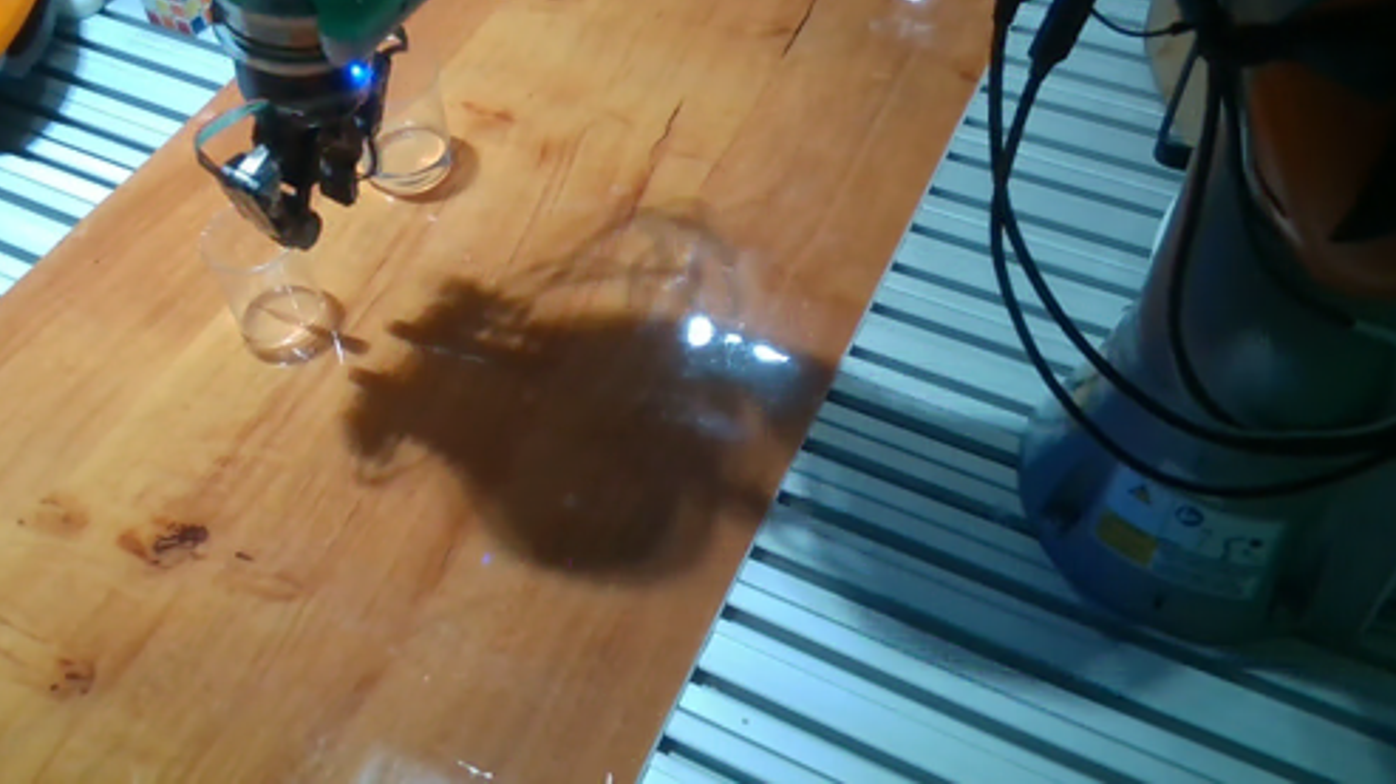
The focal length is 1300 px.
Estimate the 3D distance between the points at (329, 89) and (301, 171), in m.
0.078
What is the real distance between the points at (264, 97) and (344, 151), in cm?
11.1
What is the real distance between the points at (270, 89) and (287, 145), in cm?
4.9
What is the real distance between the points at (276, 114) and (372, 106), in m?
0.106
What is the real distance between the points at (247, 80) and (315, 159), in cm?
7.6
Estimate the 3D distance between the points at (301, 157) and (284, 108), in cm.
5.4
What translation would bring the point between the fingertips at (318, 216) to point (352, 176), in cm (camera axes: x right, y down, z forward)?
2.4, -2.6, -0.8
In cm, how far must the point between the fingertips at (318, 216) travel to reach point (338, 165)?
3.9
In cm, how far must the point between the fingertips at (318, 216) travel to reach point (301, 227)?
4.0
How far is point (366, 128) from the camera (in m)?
0.838
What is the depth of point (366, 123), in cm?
83.6
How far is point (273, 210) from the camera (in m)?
0.773
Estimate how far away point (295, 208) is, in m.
0.798
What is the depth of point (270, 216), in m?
0.773
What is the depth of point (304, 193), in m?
0.799
